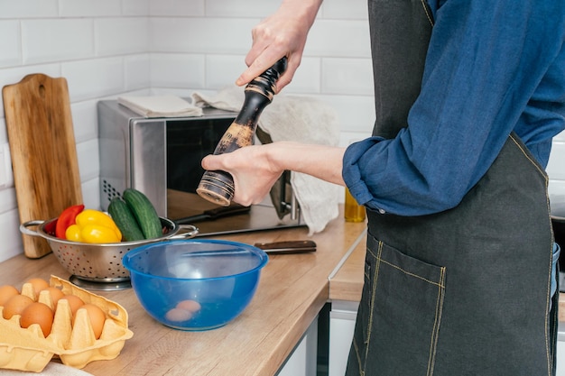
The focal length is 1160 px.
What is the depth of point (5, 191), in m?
2.195
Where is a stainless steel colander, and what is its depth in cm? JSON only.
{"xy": [99, 253], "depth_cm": 203.9}
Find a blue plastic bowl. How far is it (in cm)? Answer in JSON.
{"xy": [195, 280], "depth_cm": 185.1}
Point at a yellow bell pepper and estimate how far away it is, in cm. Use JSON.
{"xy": [93, 228], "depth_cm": 206.2}
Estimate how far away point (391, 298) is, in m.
1.783
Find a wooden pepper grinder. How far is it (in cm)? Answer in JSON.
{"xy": [241, 132], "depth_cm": 182.1}
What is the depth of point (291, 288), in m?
2.099
